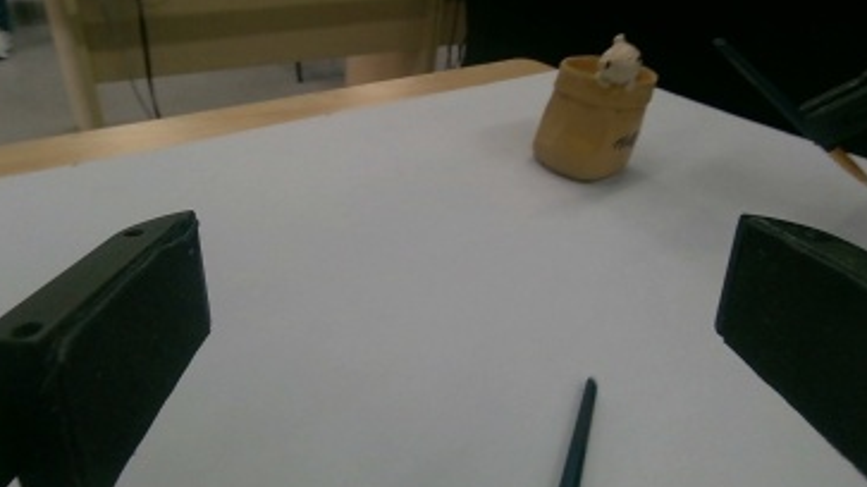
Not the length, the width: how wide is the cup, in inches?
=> 2.7in
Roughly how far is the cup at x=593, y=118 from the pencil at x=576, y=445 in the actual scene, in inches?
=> 9.8in
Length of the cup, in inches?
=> 4.1in
